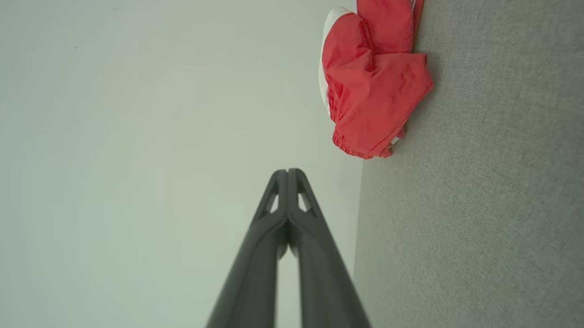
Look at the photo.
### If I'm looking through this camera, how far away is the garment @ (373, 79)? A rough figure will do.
23 cm

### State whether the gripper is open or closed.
The gripper is closed, with its fingertips together.

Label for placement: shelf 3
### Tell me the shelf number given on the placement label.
The placement label says shelf 3.

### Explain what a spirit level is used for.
A spirit level is used to check whether a surface is perfectly horizontal or vertical.

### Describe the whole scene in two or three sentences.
A crumpled piece of red fabric lies on a grey textured surface, with something white beside it. A pale, plain surface fills much of the left side of the view. Two dark grey gripper fingers reach in from the bottom edge.

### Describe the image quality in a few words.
Evenly lit, slightly soft, with a greenish tint.

